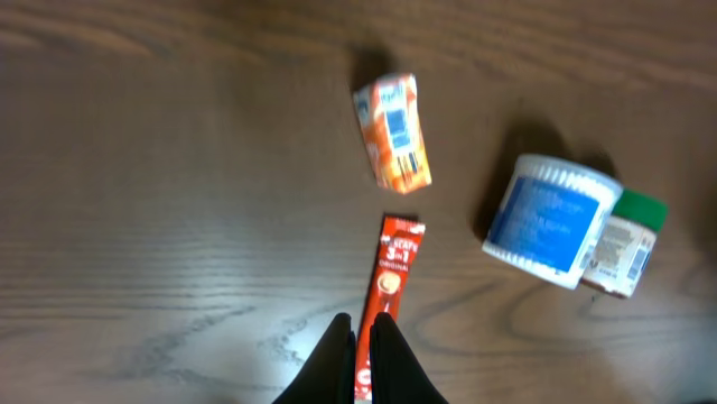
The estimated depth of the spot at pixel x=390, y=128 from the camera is 23.9 cm.
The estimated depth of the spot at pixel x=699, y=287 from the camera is 41.5 cm.
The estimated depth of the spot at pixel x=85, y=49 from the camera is 23.0 cm.
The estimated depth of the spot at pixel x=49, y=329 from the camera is 24.5 cm.
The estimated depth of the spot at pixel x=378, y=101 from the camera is 23.5 cm.
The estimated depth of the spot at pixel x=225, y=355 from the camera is 27.9 cm.
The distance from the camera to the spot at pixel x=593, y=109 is 34.2 cm.
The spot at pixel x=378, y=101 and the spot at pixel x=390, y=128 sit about 1.9 cm from each other.
